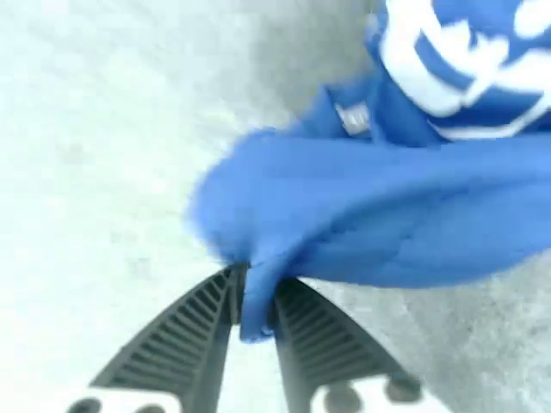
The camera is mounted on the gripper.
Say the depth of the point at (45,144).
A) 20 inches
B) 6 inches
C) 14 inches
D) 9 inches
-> D) 9 inches
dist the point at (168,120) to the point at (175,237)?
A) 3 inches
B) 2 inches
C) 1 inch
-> A) 3 inches
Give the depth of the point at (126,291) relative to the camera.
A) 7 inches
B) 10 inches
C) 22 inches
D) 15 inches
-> B) 10 inches
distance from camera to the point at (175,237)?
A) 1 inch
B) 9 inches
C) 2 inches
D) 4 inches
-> B) 9 inches
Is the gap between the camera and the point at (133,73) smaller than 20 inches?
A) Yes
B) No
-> A) Yes
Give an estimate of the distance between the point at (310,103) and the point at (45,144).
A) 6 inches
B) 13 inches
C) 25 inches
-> A) 6 inches
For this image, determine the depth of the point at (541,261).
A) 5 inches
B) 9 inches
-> B) 9 inches
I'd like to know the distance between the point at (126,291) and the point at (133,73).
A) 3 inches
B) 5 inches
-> B) 5 inches
